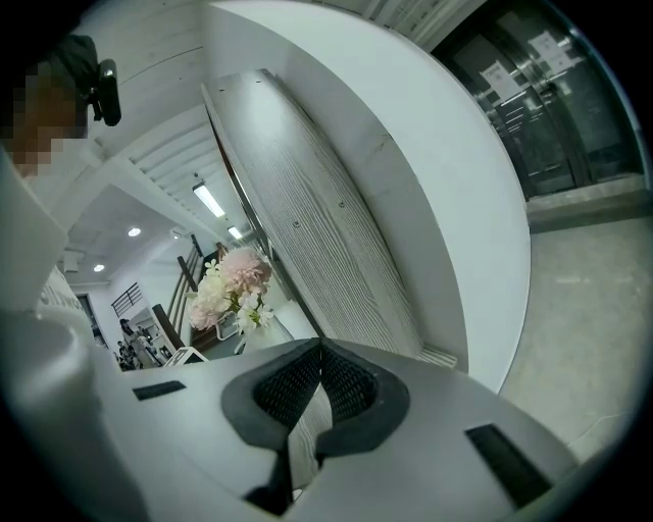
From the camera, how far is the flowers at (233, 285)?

About 16.9 centimetres.

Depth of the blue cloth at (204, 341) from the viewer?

Not in frame.

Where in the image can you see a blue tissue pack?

Not visible.

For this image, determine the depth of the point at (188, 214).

About 222.0 centimetres.

